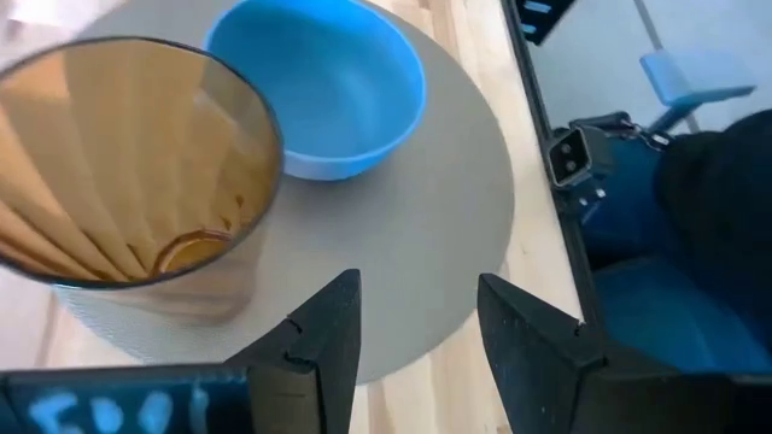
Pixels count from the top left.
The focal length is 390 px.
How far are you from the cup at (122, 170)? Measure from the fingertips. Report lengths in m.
0.148 m.
